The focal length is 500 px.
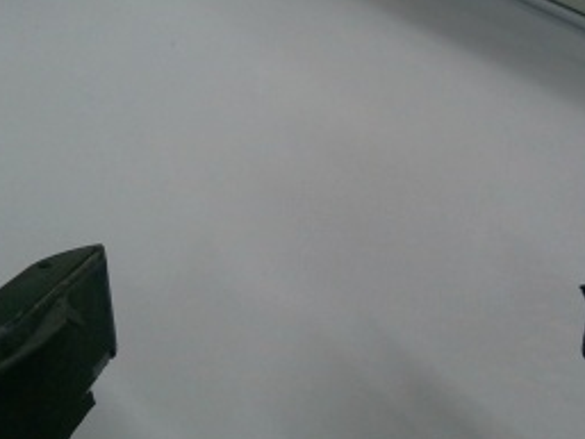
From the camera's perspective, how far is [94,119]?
0.199 m

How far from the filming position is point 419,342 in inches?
5.56

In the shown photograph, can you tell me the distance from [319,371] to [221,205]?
0.220 feet

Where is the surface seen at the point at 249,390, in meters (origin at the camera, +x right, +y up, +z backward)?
(-0.012, -0.047, -0.136)

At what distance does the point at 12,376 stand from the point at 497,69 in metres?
0.204

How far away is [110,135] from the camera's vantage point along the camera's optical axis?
0.194 m

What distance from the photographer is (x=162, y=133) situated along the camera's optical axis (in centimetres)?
19.4

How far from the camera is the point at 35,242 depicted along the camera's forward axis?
0.551ft

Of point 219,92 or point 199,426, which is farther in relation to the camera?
point 219,92

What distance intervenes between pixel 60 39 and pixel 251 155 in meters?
0.117

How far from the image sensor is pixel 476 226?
6.40 inches

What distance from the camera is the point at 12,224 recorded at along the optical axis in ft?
0.565

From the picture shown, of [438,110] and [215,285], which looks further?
[438,110]

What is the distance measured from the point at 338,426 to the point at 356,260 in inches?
2.01

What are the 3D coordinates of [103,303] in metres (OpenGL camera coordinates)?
(-0.032, -0.015, -0.085)

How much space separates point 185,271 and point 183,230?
0.052ft

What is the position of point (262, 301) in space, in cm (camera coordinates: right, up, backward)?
(-0.9, -2.5, -15.1)

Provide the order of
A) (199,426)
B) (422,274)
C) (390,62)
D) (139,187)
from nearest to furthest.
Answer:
(199,426) → (422,274) → (139,187) → (390,62)

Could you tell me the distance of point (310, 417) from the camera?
0.131 metres

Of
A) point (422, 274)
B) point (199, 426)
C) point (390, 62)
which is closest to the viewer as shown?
point (199, 426)

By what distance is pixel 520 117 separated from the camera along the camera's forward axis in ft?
0.621

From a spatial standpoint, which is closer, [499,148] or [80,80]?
[499,148]

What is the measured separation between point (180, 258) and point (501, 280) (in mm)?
102
